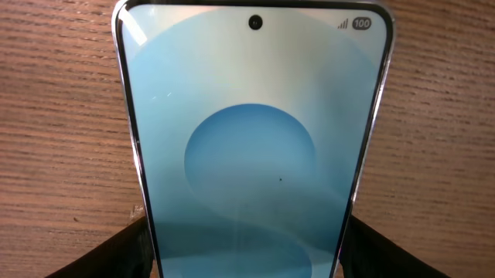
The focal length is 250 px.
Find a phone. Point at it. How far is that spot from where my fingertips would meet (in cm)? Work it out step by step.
Where the fingertips would meet: pixel (245, 228), depth ≈ 9.5 cm
Phone: pixel (253, 74), depth ≈ 6.8 cm
Ahead = object depth - fingertip depth = 6.8 - 9.5 = -2.7 cm
Right of the fingertips ≈ 0.2 cm
Down from the fingertips ≈ -5.1 cm
Distance = √(ahead² + right² + down²) = √((-2.7)² + 0.2² + (-5.1)²) = 5.8 cm
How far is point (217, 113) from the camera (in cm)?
7.2
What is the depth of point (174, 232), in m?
0.088
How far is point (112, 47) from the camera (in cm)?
7.2
